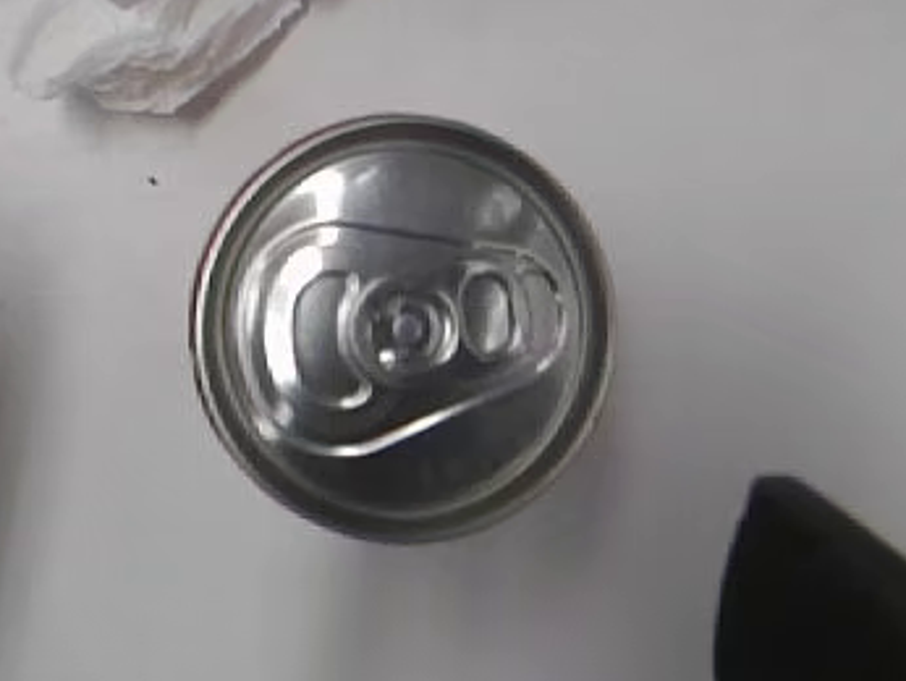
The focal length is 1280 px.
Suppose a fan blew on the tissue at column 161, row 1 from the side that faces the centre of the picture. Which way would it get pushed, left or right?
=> left
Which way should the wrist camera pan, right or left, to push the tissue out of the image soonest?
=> right
